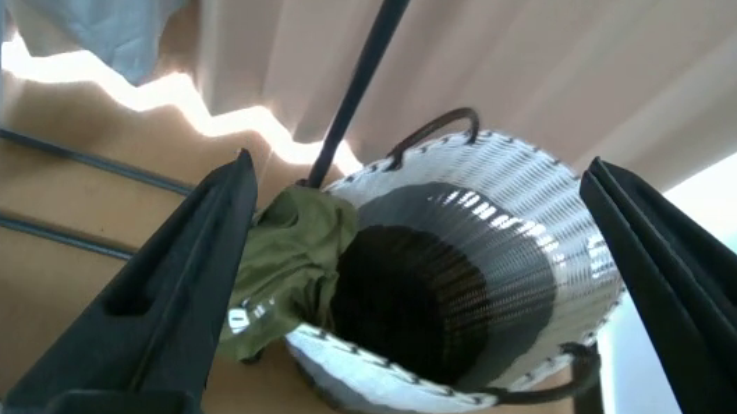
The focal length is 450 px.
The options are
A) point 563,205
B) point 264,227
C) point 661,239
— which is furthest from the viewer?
point 563,205

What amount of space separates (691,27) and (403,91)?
0.454 meters

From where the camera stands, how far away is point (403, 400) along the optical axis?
506mm

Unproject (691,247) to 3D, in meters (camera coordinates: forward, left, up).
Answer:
(0.118, -0.088, -0.011)

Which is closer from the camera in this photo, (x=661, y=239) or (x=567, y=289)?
(x=661, y=239)

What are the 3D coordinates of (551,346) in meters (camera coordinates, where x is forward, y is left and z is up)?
(0.623, -0.256, -0.196)

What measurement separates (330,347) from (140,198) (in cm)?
57.6

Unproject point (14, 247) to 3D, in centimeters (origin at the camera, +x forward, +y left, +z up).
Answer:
(75.3, 57.7, -6.6)

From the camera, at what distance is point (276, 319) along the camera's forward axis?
0.448 metres

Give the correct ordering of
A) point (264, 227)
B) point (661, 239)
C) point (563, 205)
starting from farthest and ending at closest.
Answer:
1. point (563, 205)
2. point (264, 227)
3. point (661, 239)

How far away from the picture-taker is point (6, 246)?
2.461ft

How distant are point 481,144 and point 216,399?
23.62 inches

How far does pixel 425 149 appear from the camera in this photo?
26.77 inches

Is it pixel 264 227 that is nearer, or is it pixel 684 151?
pixel 264 227

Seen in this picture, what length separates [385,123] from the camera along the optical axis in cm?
90.7

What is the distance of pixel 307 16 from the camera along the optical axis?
0.716 meters

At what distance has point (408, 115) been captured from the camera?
0.882 metres

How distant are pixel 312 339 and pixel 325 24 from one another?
50.5cm

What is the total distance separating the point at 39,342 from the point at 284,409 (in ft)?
1.311

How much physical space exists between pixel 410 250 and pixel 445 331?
179mm

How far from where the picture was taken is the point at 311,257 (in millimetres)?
468

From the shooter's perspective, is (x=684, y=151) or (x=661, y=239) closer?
(x=661, y=239)

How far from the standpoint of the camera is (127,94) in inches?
35.77
